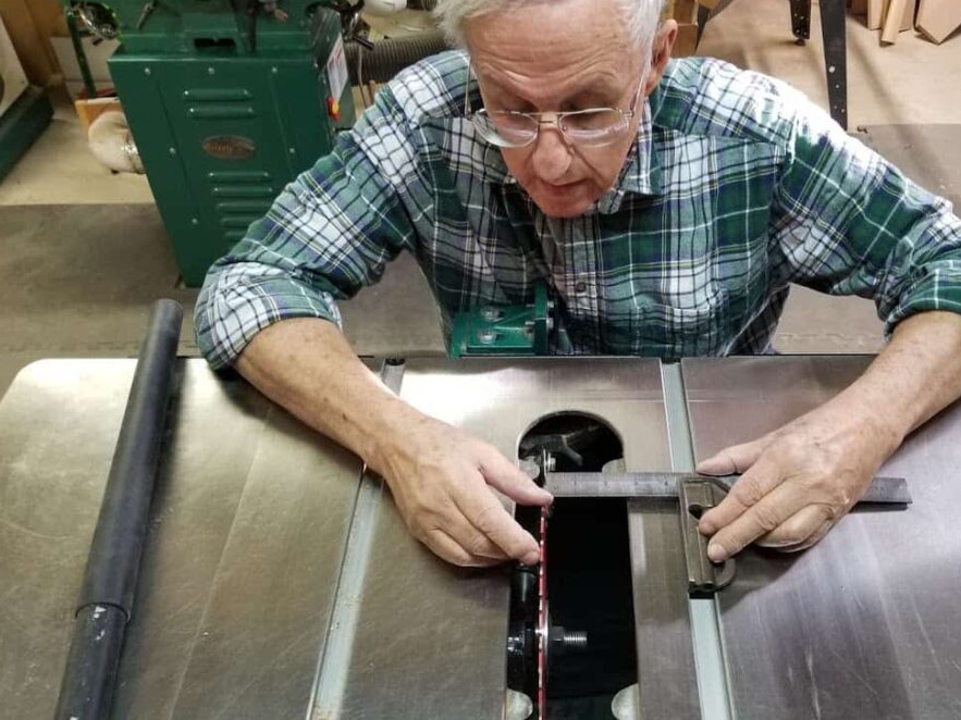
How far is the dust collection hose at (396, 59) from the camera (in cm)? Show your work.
Endpoints: (346, 61), (450, 47)
True size ≈ 30.1 cm
Size in pixels = √((450 − 346)² + (61 − 47)²) = 105 px
Focal length ≈ 880 px
Distance from the camera = focal length × true size / size in pixels = 880 × 30.1 / 105 = 252.3 cm
